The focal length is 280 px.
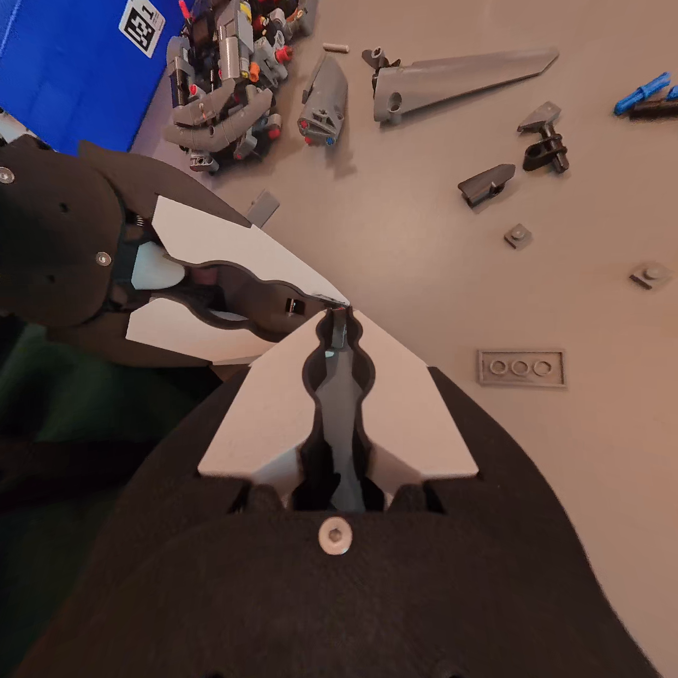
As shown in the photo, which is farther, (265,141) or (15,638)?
(265,141)

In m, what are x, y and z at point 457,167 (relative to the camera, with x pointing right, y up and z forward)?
(0.062, 0.090, 0.149)

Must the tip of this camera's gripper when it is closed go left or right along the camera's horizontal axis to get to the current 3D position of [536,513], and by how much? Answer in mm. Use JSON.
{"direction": "right", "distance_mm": 39}

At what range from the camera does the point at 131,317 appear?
0.439 ft

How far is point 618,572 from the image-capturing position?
0.101 metres

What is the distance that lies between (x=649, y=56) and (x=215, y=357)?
0.755ft

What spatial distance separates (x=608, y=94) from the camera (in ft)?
0.400

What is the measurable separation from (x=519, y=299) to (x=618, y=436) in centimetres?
6.2

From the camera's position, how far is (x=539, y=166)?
0.130 m

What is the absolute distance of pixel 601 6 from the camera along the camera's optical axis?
12.8 cm

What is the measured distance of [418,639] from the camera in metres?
0.039

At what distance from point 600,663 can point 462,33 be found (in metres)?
0.246

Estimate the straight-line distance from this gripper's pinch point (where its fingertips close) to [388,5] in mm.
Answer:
205

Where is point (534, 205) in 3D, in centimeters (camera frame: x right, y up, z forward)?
(8.9, 6.1, 13.0)

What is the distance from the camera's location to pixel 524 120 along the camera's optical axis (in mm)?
132

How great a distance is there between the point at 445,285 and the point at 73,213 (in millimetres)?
168

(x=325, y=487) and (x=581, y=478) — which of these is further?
(x=325, y=487)

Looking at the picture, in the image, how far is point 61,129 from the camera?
0.914ft

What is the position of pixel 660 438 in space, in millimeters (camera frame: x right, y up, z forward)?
(114, -35, 101)

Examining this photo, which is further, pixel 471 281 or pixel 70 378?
pixel 70 378

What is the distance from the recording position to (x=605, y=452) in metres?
0.107

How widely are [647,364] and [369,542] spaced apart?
12.5 centimetres

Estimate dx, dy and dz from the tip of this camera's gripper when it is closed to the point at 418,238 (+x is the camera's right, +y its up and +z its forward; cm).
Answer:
(4.3, 3.9, 0.1)

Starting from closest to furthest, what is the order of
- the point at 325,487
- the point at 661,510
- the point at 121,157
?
the point at 661,510 < the point at 121,157 < the point at 325,487

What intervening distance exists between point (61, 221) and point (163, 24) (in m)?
0.334

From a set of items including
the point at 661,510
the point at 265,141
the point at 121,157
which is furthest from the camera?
the point at 265,141

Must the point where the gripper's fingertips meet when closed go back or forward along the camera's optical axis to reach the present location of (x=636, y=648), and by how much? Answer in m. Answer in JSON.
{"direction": "back", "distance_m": 0.111}
